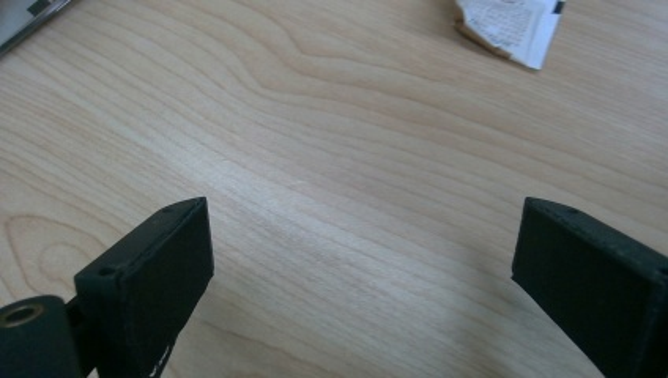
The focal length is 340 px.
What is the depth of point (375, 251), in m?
0.113
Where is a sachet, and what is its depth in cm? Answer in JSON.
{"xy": [509, 22], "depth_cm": 14.9}
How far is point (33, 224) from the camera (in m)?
0.120
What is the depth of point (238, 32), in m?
0.158
